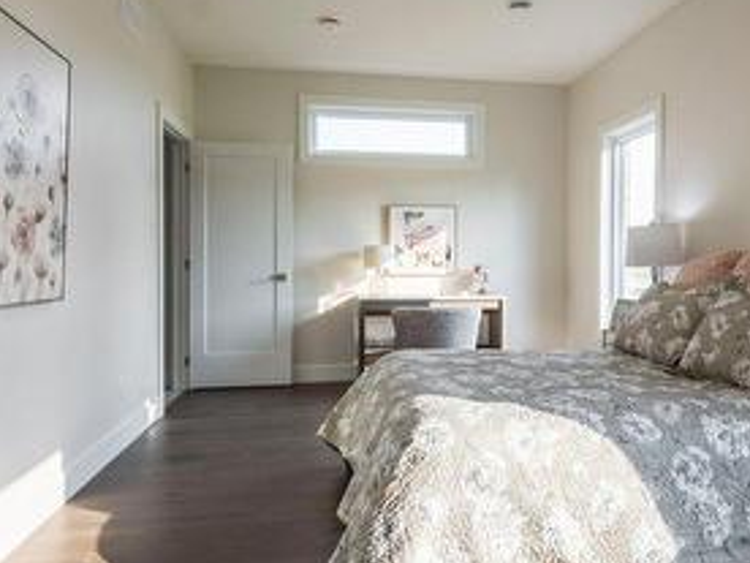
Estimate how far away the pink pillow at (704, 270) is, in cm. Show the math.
Edge pixels: (674, 278), (737, 262)
Actual span: about 32.1 cm
Span in the image = sqrt((737 - 674)^2 + (278 - 262)^2) = 65 px
Focal length: about 610 px
Distance from the camera = focal length * actual span / span in the image = 610 * 32.1 / 65 = 301.2 cm
